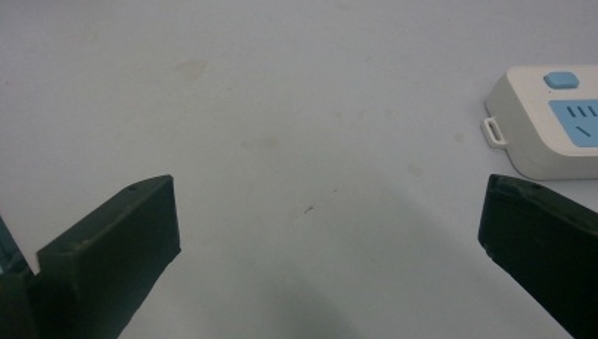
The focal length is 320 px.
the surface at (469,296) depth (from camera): 15.7 cm.
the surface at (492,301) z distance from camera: 15.6 cm.
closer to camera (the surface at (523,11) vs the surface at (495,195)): The surface at (495,195).
